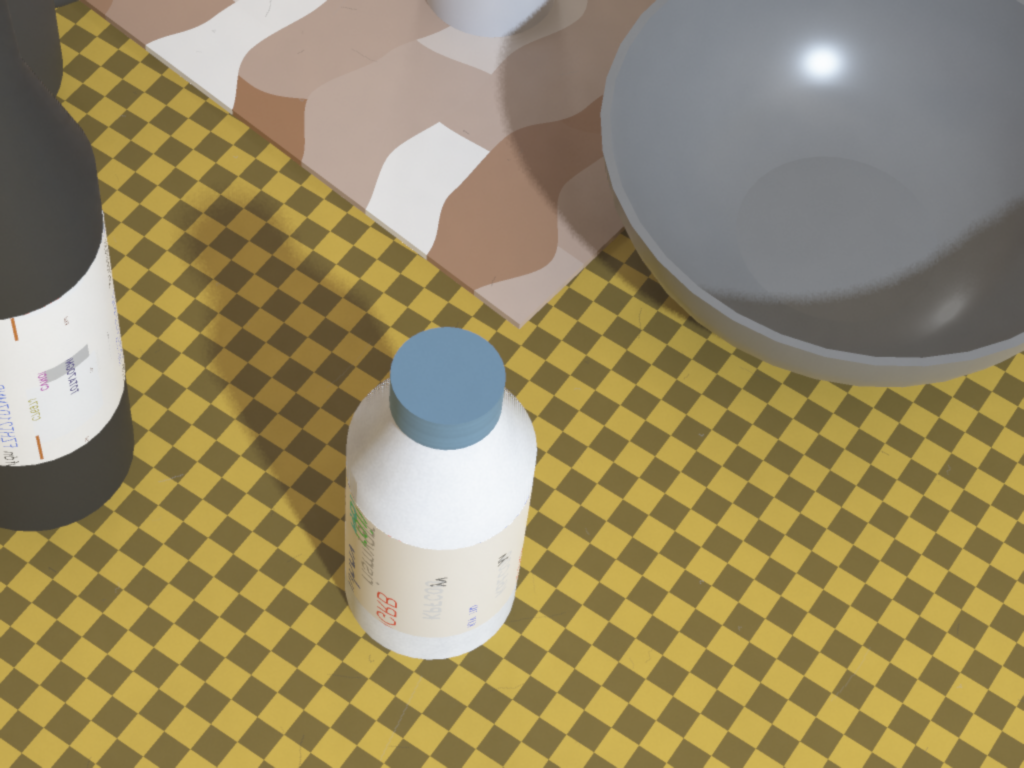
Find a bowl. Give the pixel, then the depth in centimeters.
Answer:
(829,178), 76.6 centimeters

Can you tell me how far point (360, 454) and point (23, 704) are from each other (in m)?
0.134

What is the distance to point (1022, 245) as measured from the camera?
2.434 ft

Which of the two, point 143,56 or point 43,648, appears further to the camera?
point 143,56

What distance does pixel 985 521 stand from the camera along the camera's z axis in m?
0.706

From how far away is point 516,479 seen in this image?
0.603 m

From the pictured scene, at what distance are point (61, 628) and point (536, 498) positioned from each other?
150mm

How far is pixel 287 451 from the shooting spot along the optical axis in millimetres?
702

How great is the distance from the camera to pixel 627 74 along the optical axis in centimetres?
72.6

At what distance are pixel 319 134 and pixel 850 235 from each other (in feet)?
0.602

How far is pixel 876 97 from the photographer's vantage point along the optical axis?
77.5cm

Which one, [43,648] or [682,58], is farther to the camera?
[682,58]

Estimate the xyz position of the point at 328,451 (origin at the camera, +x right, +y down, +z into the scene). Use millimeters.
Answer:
(-58, 21, 703)

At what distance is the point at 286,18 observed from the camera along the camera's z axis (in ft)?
2.599

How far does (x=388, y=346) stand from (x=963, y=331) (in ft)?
0.611

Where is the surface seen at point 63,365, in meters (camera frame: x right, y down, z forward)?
(-0.123, -0.005, 0.614)

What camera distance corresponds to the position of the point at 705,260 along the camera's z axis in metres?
0.741

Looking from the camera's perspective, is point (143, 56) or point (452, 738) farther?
point (143, 56)
